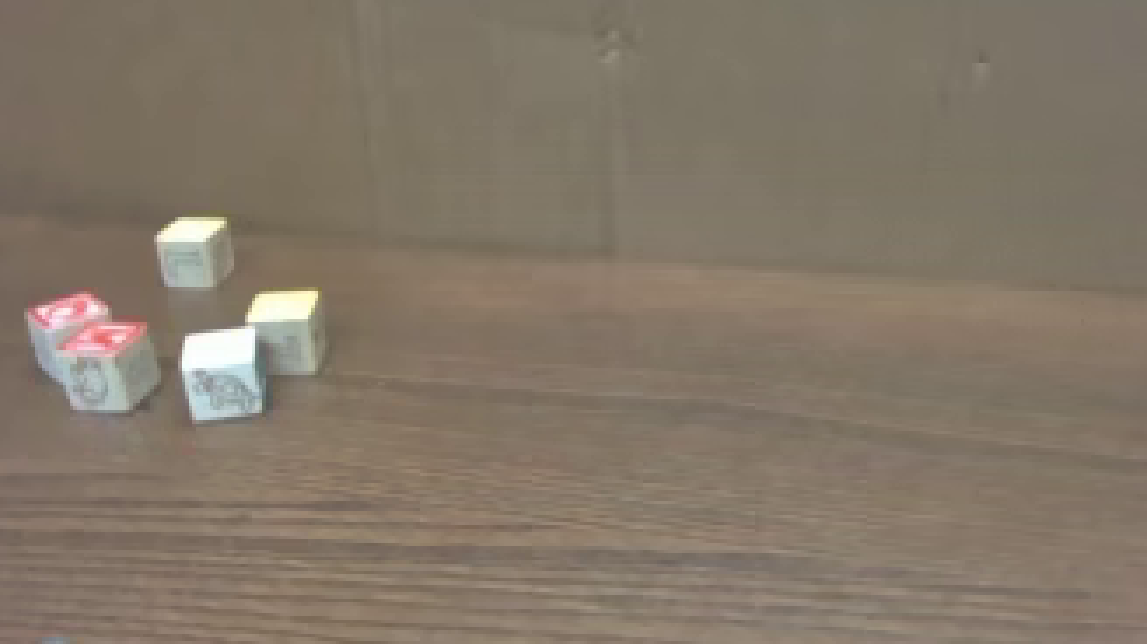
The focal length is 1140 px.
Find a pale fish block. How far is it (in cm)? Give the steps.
Location: (110, 358)
Edges: (103, 323), (118, 412)
Span in pixels = sqrt((118 - 103)^2 + (412 - 323)^2) = 90 px
Physical span ≈ 4.1 cm
Depth = focal length * physical span / span in pixels = 1140 * 4.1 / 90 = 51.9 cm
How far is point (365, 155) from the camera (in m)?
0.672
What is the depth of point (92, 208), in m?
0.749
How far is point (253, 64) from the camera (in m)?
0.666
